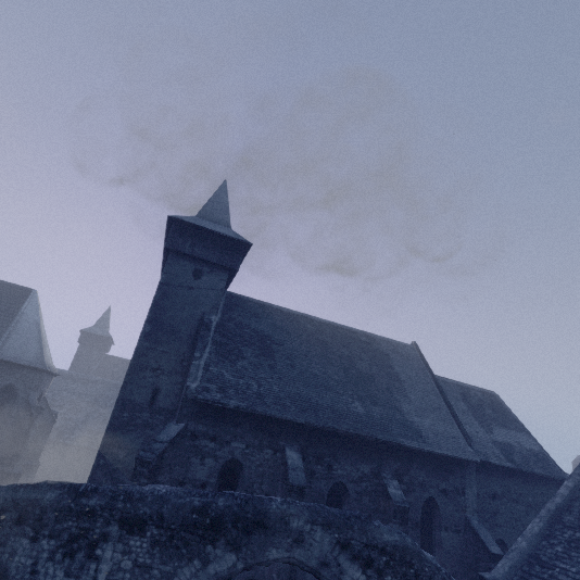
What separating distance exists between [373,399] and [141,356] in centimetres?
1072

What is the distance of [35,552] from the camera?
7.03m

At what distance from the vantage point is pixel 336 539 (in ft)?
28.6

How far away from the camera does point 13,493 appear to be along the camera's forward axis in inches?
287

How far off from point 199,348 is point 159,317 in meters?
2.77

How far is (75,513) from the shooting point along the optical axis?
7441 millimetres

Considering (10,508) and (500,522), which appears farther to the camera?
(500,522)

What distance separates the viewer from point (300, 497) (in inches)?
463

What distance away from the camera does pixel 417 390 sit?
60.6 ft

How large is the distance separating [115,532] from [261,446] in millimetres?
6156

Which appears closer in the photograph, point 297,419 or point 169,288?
point 297,419

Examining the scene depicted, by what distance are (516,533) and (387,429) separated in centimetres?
792

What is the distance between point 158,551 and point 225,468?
5.02 m

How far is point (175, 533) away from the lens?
25.8 feet

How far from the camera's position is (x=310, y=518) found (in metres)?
8.72

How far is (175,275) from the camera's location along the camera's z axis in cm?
1663

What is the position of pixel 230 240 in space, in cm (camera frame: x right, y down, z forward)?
(-313, -255, 1810)

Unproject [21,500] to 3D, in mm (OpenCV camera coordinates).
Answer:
(-5845, 4572, 7256)

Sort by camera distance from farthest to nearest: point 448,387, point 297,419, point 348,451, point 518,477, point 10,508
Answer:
point 448,387 → point 518,477 → point 348,451 → point 297,419 → point 10,508

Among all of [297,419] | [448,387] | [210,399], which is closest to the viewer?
[210,399]

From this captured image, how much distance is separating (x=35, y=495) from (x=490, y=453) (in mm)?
18339

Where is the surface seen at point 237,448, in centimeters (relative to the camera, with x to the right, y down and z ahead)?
(-197, 586, 1267)

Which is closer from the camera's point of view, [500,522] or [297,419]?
[297,419]
